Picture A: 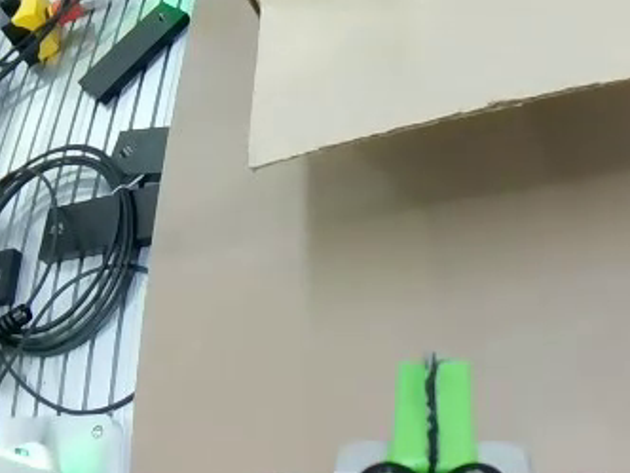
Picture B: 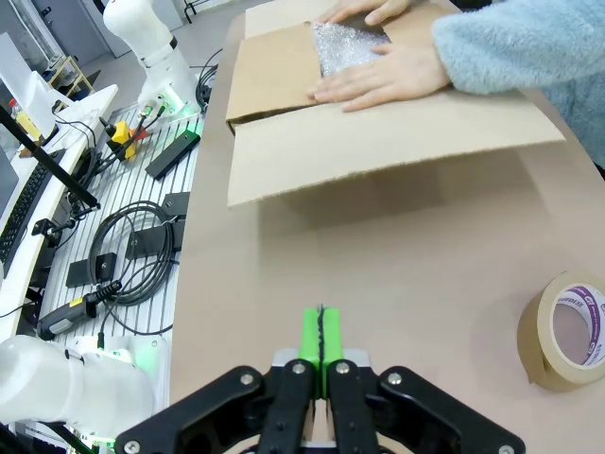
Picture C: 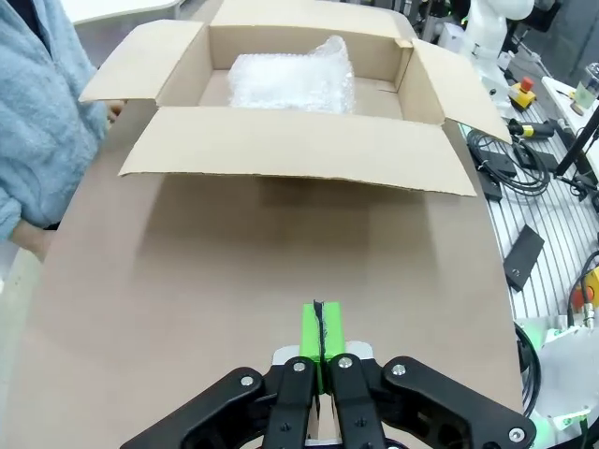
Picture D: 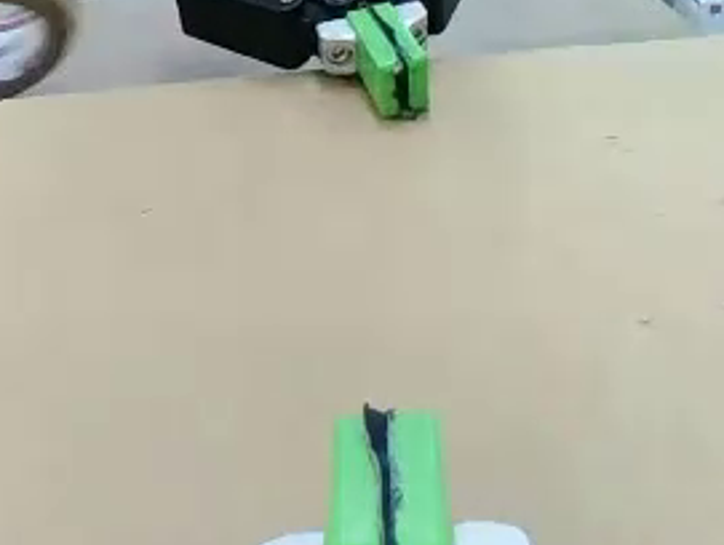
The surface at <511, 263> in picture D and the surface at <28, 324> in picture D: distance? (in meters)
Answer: Approximately 0.117 m
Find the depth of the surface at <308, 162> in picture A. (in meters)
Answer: Approximately 0.435 m
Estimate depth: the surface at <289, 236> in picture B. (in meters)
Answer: Approximately 0.401 m
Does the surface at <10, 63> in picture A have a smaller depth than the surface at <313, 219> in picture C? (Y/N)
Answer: N
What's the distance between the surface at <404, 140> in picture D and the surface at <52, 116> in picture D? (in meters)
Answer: Approximately 0.127 m
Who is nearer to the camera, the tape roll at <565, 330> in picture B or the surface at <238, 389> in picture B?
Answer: The surface at <238, 389> in picture B
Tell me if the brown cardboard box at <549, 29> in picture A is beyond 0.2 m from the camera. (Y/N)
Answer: Y
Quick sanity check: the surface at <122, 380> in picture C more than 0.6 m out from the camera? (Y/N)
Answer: N
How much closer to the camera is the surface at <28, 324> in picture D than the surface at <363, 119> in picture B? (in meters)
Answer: 0.111 m
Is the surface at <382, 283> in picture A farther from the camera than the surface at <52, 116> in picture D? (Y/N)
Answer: Y
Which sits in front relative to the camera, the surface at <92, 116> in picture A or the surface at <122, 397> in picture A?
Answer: The surface at <122, 397> in picture A
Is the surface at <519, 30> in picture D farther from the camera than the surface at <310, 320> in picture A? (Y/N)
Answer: Y
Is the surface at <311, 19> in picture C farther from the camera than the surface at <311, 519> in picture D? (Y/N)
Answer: Y
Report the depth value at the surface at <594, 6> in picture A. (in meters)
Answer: Approximately 0.291 m
